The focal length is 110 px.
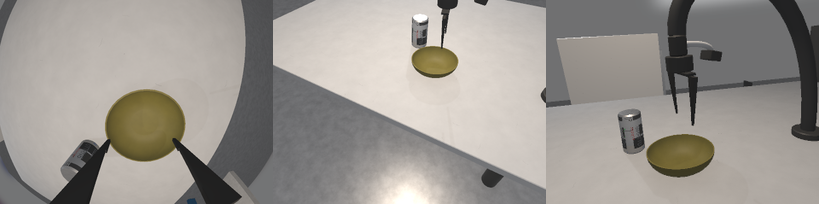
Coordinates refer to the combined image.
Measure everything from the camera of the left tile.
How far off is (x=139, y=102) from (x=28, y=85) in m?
0.384

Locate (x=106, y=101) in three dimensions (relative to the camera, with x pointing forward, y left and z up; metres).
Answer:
(0.262, 0.072, 0.002)

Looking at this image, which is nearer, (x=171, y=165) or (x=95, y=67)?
(x=95, y=67)

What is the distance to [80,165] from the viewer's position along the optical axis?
18.7 cm

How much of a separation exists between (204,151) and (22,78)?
682mm

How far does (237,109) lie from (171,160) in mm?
1378

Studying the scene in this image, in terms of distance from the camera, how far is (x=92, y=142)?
0.910ft

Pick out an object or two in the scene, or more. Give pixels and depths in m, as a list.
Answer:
- can (78, 158): 0.200 m
- bowl (144, 125): 0.269 m

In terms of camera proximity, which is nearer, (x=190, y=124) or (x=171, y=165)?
(x=190, y=124)

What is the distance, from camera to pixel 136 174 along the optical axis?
1.022ft

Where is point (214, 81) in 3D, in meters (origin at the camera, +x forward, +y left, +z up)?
(0.246, -0.211, 0.057)

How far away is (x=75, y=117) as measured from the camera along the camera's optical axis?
0.272m

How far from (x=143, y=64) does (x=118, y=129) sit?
16.3 centimetres

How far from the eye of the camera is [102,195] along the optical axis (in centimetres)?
34.9

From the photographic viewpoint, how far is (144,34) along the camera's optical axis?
22.8cm

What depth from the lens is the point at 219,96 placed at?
0.255 meters

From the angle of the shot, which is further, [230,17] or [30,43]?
[30,43]

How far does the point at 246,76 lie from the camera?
92.2 centimetres
